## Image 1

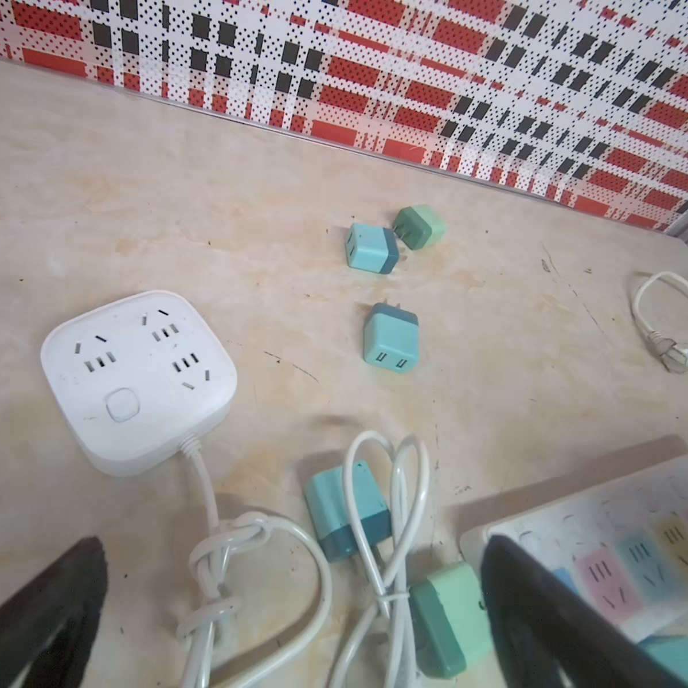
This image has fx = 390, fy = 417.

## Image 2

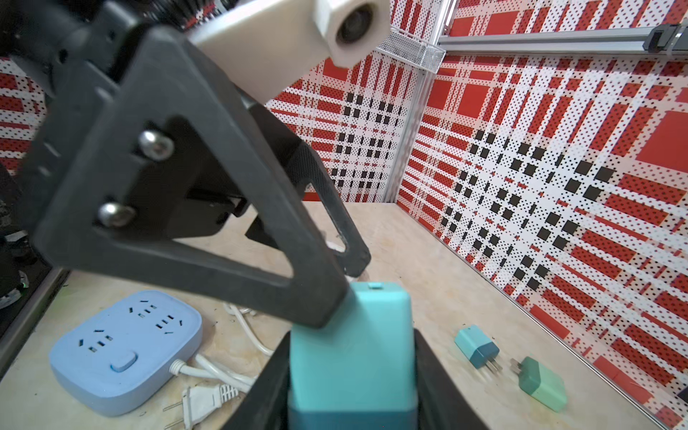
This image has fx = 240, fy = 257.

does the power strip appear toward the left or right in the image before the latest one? right
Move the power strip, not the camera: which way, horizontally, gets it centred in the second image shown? right
